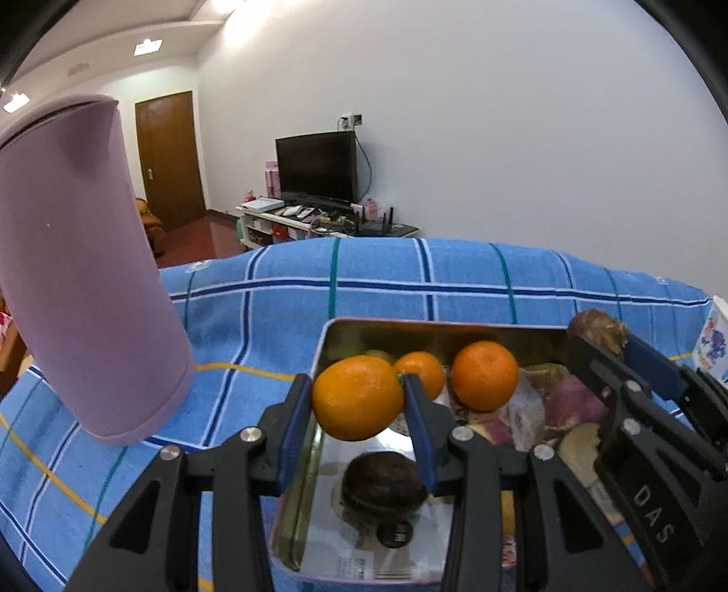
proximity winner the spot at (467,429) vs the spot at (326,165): the spot at (467,429)
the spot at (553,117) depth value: 0.726 meters
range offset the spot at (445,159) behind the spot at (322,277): 0.953 meters
